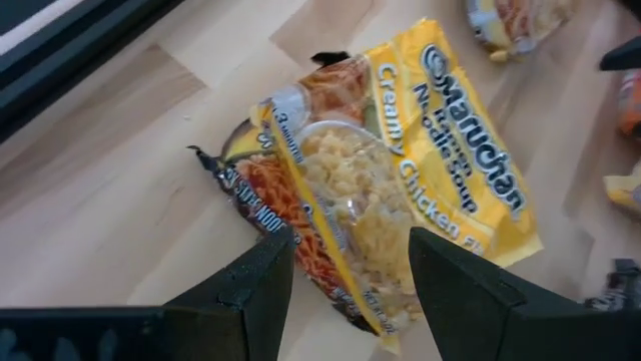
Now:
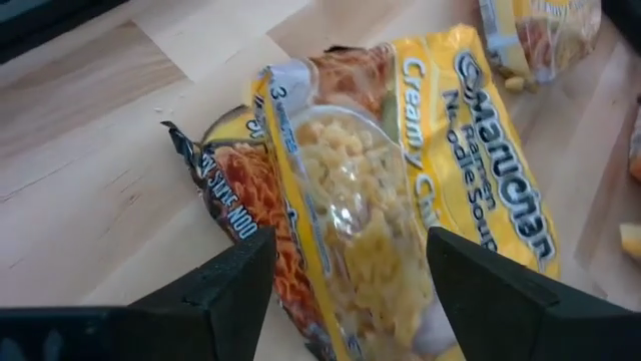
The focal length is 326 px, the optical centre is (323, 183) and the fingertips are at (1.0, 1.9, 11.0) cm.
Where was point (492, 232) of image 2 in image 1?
[471, 194]
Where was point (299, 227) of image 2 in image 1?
[315, 217]
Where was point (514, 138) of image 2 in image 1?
[483, 111]
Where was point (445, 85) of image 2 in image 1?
[414, 81]
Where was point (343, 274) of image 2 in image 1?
[354, 248]
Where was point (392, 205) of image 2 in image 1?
[384, 189]
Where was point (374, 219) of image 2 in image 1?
[372, 202]
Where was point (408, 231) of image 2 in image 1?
[401, 207]
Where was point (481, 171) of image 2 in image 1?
[455, 146]
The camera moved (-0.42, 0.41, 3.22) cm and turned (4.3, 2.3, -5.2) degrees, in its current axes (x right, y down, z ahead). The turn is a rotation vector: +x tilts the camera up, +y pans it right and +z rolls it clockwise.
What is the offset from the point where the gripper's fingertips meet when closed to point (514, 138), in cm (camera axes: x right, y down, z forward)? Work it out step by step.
Same point in image 1: (483, 111)
Lens distortion: small
Without the rotation = (483, 111) rotated by (-4.3, -2.3, 5.2) degrees = (470, 151)
Disparity in x = 470 - 514 = -44 px
Pixels from centre = 470 - 323 = 147 px
Depth = (focal length * move right - pixels from centre * move ahead) / disparity = (326 * (-0.42) - 147 * 3.22) / (-44) = (-136.92 - 473.34) / (-44) = -610.26 / (-44) = 13.9 cm
Right of the camera = (x - centre x) * depth / focal length = (514 - 323) * 13.9 / 326 = 8.1 cm
Down from the camera = (y - centre y) * depth / focal length = (138 - 183) * 13.9 / 326 = -1.9 cm
From the fingertips = (right, down, depth) - fingertips = (8.1, -1.9, 13.9) - (1.0, 1.9, 11.0) = (7.1, -3.8, 2.9) cm
Would the fingertips close on that exact spot? no
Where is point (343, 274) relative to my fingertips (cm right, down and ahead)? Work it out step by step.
Same point in image 1: (354, 248)
Lens distortion: small
Without the rotation = (354, 248) rotated by (-4.3, -2.3, 5.2) degrees = (334, 276)
Disparity in x = 334 - 343 = -9 px, too small to triangulate
Depth ≈ 10.2 cm
Right of the camera = (x - centre x) * depth / focal length = (343 - 323) * 10.2 / 326 = 0.6 cm
Down from the camera = (y - centre y) * depth / focal length = (274 - 183) * 10.2 / 326 = 2.8 cm
From the fingertips = (right, down, depth) - fingertips = (0.6, 2.8, 10.2) - (1.0, 1.9, 11.0) = (-0.4, 0.9, -0.8) cm
Would the fingertips close on that exact spot? yes
